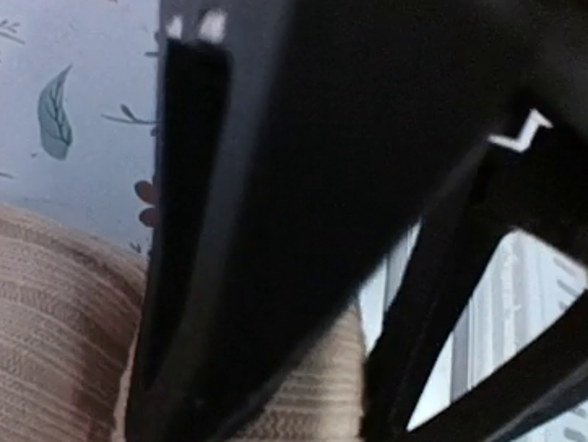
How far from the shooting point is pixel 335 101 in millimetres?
41

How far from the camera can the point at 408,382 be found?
10.2cm

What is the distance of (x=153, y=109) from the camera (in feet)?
0.502

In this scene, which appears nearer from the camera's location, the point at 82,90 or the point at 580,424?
the point at 82,90

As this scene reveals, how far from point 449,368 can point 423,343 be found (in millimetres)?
71

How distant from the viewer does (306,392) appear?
0.268 ft

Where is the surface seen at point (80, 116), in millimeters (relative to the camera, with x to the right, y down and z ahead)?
(-56, -29, 139)

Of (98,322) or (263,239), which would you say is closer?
(263,239)

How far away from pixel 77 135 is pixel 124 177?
17 mm

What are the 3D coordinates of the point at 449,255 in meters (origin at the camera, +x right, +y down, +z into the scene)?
(0.030, 0.006, 0.104)

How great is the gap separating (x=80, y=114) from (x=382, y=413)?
0.348 feet

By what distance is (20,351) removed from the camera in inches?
3.33

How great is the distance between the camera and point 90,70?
0.148 m

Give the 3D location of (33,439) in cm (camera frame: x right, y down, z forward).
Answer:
(-4.3, 3.6, 8.0)

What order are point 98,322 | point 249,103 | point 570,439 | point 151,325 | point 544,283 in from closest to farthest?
1. point 249,103
2. point 151,325
3. point 98,322
4. point 570,439
5. point 544,283

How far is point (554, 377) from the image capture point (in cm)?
7.5

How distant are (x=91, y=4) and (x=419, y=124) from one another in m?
0.152

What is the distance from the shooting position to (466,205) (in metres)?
0.103

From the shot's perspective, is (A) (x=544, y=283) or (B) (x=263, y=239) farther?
(A) (x=544, y=283)

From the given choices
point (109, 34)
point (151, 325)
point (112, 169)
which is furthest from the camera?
point (109, 34)

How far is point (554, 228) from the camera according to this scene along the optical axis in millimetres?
86

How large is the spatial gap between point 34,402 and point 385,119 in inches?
2.96
